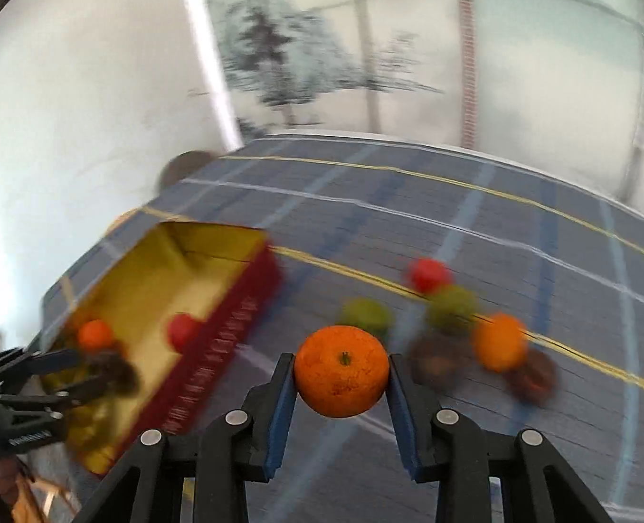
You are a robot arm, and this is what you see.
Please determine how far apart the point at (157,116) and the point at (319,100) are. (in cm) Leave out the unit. 95.1
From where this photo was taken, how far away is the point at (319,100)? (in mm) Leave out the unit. 1190
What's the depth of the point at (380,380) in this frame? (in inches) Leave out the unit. 3.9
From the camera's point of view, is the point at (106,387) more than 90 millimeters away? Yes
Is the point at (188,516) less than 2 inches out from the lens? No
